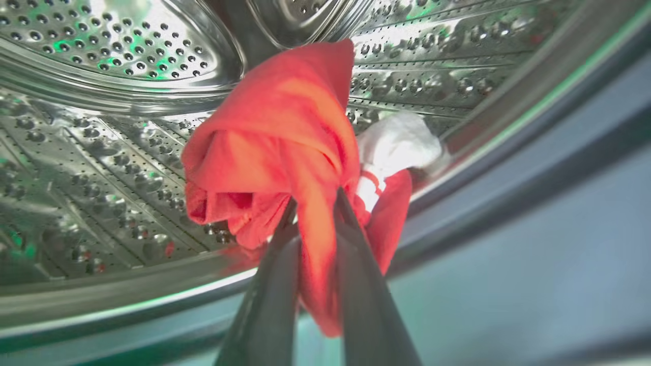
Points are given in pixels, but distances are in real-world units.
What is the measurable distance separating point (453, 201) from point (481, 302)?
49 mm

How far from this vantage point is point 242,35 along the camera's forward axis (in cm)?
33.0

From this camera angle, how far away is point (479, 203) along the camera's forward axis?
0.12 meters

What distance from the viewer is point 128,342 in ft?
0.39

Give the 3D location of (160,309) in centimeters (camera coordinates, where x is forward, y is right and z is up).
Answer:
(13.3, -8.8, -7.1)

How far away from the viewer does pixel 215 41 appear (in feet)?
1.06

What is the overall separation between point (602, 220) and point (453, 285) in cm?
6.3

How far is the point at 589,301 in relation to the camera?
0.09 metres

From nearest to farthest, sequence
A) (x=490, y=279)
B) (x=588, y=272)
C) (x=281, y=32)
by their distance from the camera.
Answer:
(x=588, y=272), (x=490, y=279), (x=281, y=32)

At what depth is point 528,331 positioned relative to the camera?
0.317ft

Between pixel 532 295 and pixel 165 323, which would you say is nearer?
pixel 532 295

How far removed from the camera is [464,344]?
108 mm

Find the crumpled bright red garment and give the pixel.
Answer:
(275, 142)

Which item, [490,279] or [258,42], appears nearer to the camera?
[490,279]

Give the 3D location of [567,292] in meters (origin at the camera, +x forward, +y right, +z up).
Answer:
(0.091, 0.093, -0.044)

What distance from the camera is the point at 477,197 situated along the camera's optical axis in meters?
0.13

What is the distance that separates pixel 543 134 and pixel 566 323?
0.08m

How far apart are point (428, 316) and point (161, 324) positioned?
0.448ft
